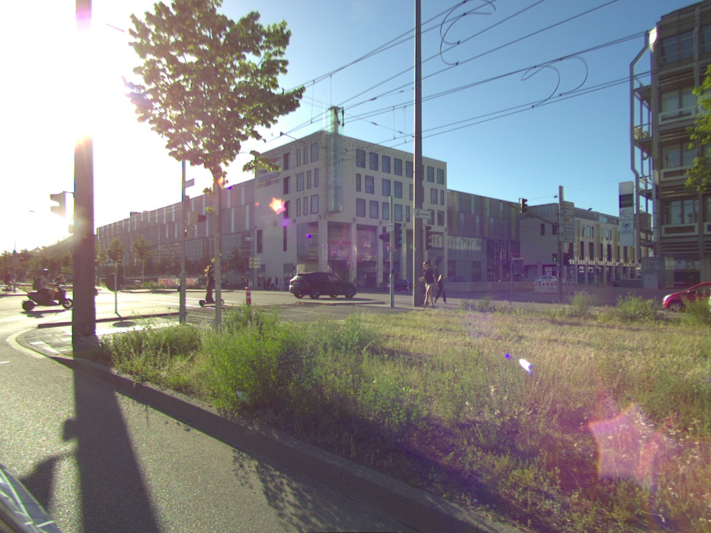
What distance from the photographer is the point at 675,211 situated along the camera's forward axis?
122 ft

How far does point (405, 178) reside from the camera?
70193 millimetres

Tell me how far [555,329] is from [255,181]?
6686cm

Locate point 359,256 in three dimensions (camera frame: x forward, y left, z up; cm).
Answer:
(6798, -56, 157)

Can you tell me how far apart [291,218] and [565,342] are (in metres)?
58.6

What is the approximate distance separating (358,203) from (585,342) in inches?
2243

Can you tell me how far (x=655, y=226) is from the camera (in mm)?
31404

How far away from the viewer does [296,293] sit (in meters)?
26.7

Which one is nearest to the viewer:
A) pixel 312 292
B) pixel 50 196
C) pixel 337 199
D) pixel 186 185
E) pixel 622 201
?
pixel 50 196

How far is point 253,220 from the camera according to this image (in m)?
73.0

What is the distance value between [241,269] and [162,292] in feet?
87.9

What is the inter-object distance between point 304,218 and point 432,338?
5493cm

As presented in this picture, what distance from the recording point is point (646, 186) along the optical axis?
36549 mm

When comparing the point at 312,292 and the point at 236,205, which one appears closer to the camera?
the point at 312,292

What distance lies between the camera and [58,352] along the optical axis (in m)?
8.36

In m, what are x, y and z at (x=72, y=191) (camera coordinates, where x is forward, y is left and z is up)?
(10.18, 6.45, 1.67)

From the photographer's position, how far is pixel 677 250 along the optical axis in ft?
103

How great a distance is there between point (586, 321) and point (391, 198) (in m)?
56.6

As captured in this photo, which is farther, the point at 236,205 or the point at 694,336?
the point at 236,205

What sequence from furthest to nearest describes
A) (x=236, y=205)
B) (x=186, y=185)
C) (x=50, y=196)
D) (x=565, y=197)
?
(x=236, y=205) → (x=565, y=197) → (x=186, y=185) → (x=50, y=196)

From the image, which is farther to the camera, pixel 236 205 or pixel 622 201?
pixel 236 205

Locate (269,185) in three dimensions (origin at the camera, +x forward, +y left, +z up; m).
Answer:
(69.08, 13.35, 12.19)

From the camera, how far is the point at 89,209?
10408 mm
